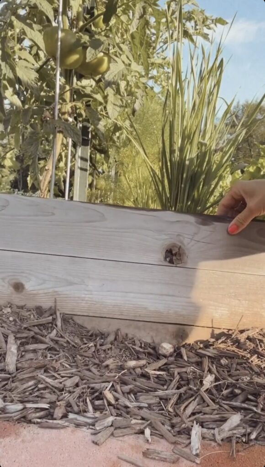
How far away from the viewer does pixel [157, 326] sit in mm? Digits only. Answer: 969
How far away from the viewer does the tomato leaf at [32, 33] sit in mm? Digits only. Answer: 969
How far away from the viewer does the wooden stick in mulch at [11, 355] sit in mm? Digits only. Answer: 847
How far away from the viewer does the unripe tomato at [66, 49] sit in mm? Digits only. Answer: 988
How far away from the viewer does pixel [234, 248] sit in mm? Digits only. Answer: 970
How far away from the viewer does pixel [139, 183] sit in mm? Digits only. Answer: 1181
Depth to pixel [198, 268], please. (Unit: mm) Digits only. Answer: 966
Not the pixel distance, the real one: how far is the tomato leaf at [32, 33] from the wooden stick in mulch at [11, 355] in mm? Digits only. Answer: 589
